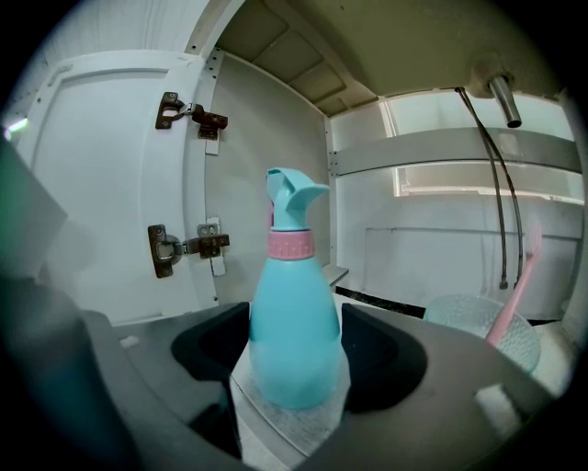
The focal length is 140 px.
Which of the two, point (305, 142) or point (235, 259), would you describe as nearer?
point (235, 259)

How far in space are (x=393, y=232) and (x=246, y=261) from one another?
0.406 metres

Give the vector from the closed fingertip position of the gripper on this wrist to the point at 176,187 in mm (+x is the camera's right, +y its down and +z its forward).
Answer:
(-135, -111, 27)

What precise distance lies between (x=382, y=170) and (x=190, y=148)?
0.453m

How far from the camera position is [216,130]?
17.1 centimetres

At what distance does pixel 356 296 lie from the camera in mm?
459

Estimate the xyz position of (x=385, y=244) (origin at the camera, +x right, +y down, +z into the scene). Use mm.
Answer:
(281, 29, 384)

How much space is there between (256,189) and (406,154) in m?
0.392

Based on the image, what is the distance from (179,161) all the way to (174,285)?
0.155 meters

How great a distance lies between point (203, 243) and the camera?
160 millimetres

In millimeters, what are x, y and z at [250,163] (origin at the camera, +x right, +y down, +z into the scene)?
(-79, -129, 228)

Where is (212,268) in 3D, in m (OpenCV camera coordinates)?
(-0.123, 0.050, 0.189)

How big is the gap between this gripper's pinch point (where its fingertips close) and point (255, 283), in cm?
16.8

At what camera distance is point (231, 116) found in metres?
0.188

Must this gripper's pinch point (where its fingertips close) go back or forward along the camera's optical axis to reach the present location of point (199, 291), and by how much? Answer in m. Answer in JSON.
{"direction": "forward", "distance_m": 0.062}

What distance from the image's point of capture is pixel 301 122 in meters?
0.321

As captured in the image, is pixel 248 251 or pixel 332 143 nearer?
pixel 248 251

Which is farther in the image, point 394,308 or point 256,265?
point 394,308

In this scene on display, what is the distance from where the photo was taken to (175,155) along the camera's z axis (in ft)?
0.412

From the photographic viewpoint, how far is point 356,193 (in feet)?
1.367

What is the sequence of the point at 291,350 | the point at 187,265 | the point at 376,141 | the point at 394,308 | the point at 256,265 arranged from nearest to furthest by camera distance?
the point at 291,350, the point at 187,265, the point at 256,265, the point at 376,141, the point at 394,308

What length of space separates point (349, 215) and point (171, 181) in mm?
460

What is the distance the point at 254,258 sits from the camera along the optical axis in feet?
0.816

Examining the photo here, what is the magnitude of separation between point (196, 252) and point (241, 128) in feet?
0.728

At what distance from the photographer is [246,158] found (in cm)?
22.2

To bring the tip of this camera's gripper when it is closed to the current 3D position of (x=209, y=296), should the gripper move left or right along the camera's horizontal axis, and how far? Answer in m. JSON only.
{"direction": "left", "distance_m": 0.122}

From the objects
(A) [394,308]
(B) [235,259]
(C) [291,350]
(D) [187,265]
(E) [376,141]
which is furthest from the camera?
(A) [394,308]
